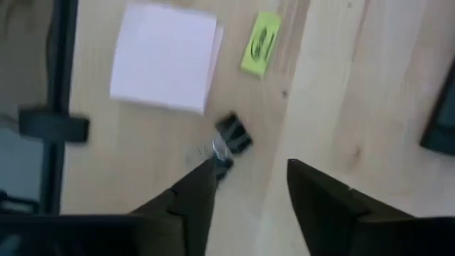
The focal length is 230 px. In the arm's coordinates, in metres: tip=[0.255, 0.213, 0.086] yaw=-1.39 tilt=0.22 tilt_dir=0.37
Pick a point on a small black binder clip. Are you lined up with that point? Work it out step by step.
Small black binder clip: at (231, 139)
Where the gripper would land: (245, 136)
Error right in the image ≈ -0.012 m
Error up in the image ≈ -0.002 m
Image right, in the arm's axes = (cos(yaw), sin(yaw)) = (cos(-1.39), sin(-1.39)) = (0.180, -0.984)
Image up, in the arm's axes = (-sin(yaw), cos(yaw)) = (0.984, 0.180)
Move = error right × image right + error up × image up = -0.012 × (0.180, -0.984) + (-0.002) × (0.984, 0.180) = (-0.004, 0.011) m
New position = tip + move = (0.255, 0.213) + (-0.004, 0.011) = (0.251, 0.224) m
Distance to move = √((-0.004)² + 0.011²) = 0.012 m
Lined up (within 0.02 m)? 0.012 < 0.02, so yes
